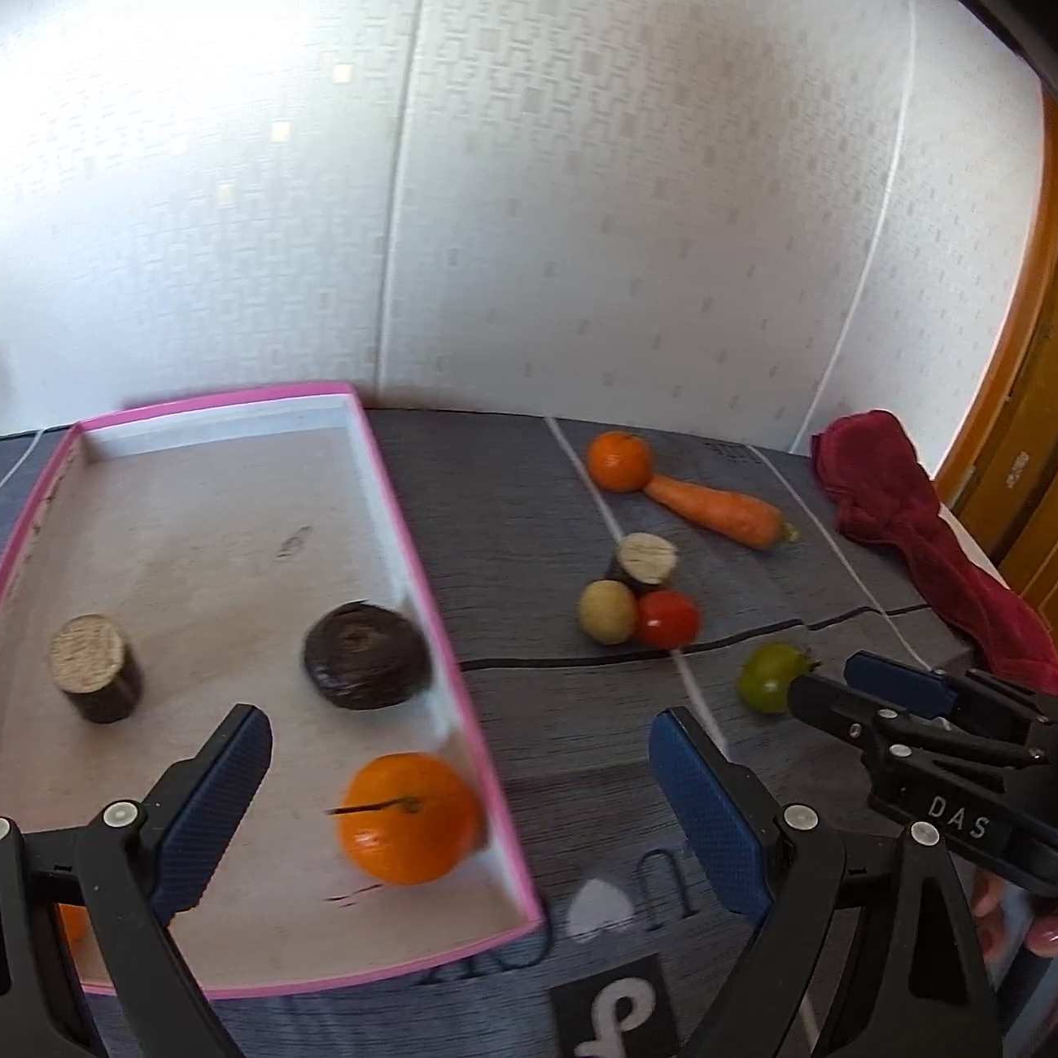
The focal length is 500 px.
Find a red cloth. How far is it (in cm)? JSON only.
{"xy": [867, 468], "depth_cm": 31.8}
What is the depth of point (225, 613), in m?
0.193
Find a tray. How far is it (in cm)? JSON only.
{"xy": [216, 523], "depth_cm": 23.0}
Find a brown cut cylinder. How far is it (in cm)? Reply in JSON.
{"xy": [89, 659], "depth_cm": 13.8}
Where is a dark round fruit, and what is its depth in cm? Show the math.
Location: (365, 659)
Opposite edges: (315, 686), (416, 628)
Apparent size = sqrt((416 - 315)^2 + (686 - 628)^2) = 116 px
Physical size ≈ 4.1 cm
Depth = focal length * physical size / apparent size = 500 * 4.1 / 116 = 17.7 cm
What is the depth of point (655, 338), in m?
0.315
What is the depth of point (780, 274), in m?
0.277
